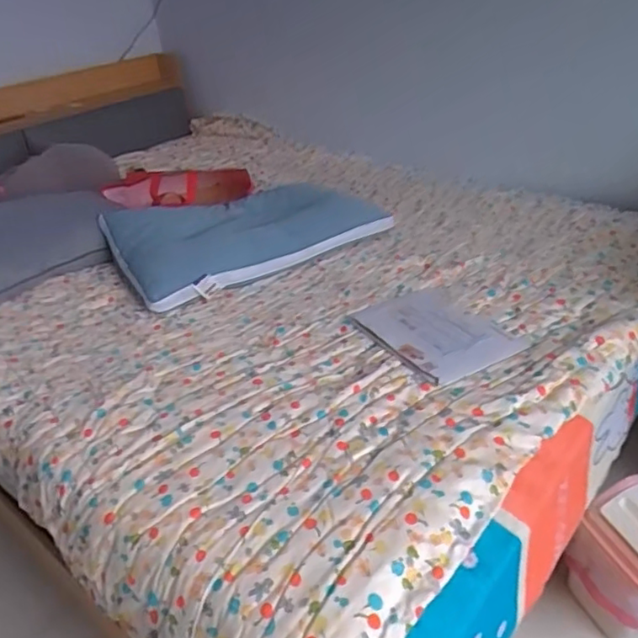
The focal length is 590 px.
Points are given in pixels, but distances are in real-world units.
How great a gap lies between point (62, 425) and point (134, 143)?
1.838 m

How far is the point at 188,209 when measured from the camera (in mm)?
1708

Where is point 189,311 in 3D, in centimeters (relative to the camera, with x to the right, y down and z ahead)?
(-30.6, -1.9, 139.8)

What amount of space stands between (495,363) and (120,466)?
685 millimetres

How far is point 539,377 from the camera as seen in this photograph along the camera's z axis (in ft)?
3.390

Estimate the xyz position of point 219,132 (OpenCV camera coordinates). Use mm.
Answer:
(-432, -808, 2559)

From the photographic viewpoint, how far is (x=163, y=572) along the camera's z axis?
812 millimetres

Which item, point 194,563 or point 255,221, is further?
point 255,221

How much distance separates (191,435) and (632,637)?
1.005 m

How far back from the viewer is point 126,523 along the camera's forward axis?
88.3 centimetres

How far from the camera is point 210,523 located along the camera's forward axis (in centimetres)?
85.1

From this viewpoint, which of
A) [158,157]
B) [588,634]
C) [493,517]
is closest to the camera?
[493,517]

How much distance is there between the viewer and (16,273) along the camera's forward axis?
1513 millimetres

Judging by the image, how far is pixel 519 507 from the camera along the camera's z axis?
86.3 centimetres

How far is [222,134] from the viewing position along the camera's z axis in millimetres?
2572

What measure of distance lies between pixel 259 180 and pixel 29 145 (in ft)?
2.625

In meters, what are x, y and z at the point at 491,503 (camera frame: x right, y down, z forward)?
(0.246, 0.264, 0.844)

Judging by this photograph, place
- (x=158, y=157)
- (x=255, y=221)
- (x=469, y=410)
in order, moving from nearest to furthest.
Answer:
(x=469, y=410)
(x=255, y=221)
(x=158, y=157)

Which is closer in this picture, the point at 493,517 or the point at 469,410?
the point at 493,517

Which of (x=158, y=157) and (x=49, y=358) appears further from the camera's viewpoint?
(x=158, y=157)

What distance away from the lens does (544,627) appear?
4.106 feet

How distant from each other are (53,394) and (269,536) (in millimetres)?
594

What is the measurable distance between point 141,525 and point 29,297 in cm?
85.0
